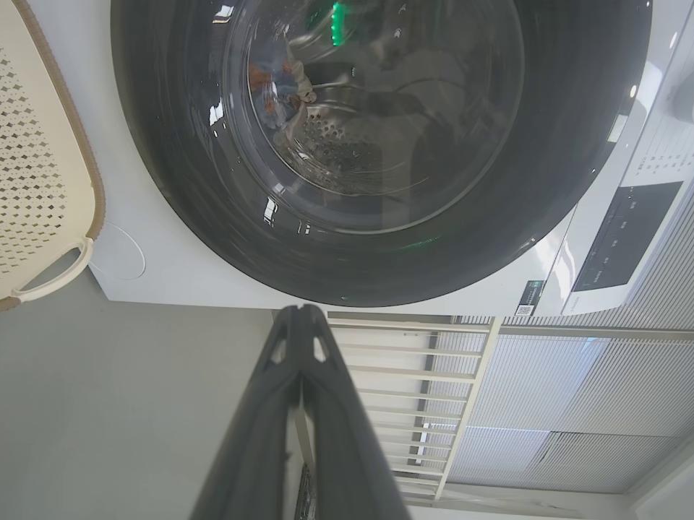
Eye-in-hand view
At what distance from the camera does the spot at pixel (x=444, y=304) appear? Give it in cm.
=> 50.9 cm.
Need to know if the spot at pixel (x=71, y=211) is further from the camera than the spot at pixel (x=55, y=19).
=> Yes.
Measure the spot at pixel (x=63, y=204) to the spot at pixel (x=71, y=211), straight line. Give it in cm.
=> 1.1 cm.
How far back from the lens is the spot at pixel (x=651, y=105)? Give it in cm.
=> 33.3 cm.
